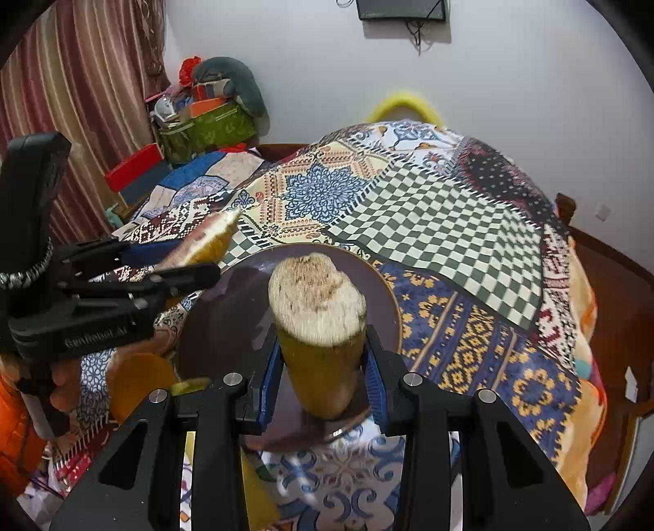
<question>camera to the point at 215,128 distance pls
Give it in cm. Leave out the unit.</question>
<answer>123.2</answer>
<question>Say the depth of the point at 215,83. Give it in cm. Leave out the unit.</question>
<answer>114.3</answer>
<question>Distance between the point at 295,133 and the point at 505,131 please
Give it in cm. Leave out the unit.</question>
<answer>122.6</answer>
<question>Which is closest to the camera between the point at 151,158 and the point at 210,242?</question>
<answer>point at 210,242</answer>
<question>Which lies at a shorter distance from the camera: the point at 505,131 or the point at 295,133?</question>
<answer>point at 505,131</answer>
